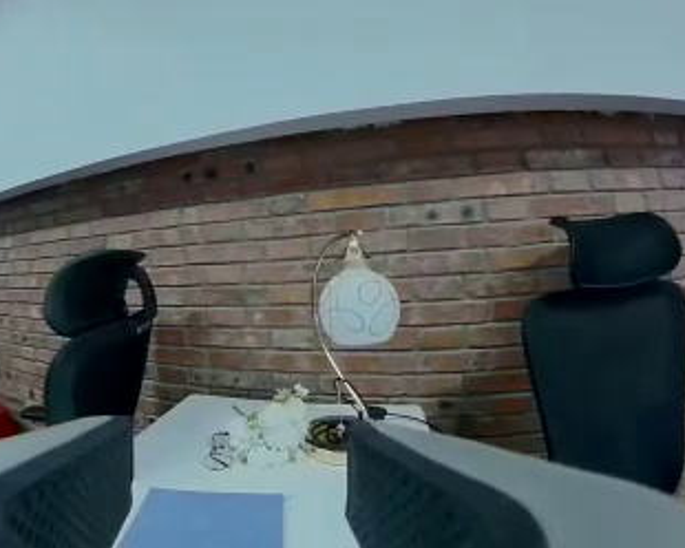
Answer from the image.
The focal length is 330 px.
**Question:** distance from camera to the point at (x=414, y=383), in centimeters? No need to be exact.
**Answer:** Somewhere near 84 cm.

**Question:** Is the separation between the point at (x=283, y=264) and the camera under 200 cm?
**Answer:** yes

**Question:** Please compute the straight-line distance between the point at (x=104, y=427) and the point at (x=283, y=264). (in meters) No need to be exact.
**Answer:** They're about 0.79 m apart.

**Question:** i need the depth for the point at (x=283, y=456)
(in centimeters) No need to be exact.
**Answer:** It's 55 cm away.

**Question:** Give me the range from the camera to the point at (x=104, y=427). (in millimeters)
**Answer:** 67 mm.

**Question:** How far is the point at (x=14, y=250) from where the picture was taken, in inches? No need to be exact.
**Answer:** 36 in, roughly.

